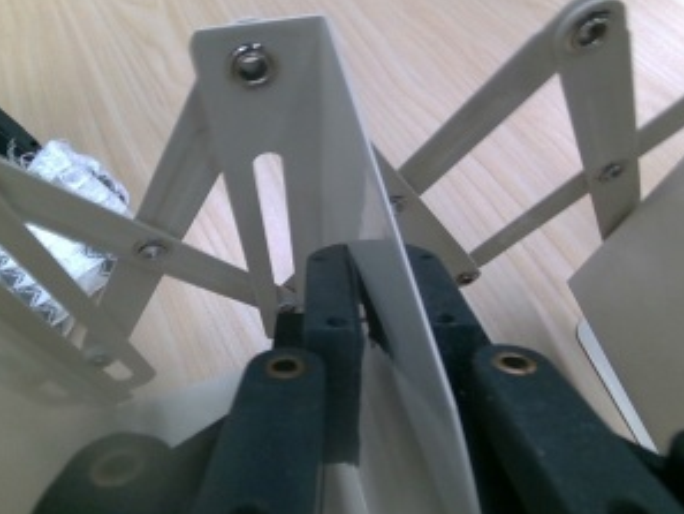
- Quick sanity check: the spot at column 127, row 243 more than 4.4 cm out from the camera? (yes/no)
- Yes
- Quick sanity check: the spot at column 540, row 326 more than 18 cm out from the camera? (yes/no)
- Yes
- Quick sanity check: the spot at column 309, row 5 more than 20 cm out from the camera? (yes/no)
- Yes
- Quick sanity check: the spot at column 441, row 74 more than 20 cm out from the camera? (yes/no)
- Yes
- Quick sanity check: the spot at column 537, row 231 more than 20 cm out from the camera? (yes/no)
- Yes
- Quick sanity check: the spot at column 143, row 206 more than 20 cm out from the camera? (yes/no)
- No
